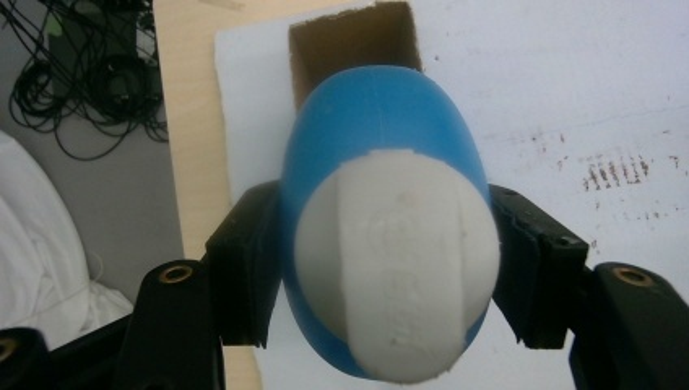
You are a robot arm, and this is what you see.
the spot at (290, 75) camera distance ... 45 cm.
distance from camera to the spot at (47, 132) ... 124 cm.
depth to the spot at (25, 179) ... 120 cm.
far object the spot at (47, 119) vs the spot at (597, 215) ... The spot at (47, 119).
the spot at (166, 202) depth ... 117 cm.
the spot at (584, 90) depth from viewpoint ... 41 cm.
